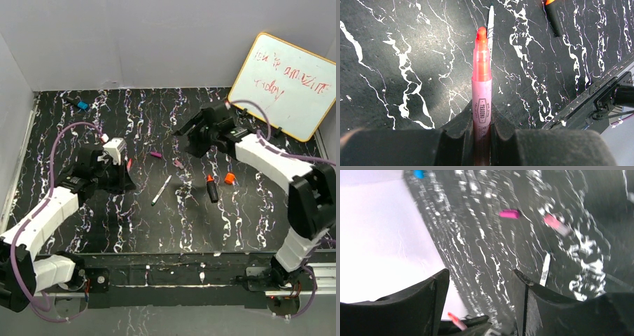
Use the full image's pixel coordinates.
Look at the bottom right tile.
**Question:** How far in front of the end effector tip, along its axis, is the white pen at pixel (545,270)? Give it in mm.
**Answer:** 70 mm

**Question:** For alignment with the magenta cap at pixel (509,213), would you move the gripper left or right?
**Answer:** right

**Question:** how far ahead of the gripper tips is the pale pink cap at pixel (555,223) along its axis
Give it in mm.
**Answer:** 98 mm

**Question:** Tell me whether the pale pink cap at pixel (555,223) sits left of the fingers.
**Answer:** no

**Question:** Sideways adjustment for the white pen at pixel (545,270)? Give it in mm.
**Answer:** right: 115 mm

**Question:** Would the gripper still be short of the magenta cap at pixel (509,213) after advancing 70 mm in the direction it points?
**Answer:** yes

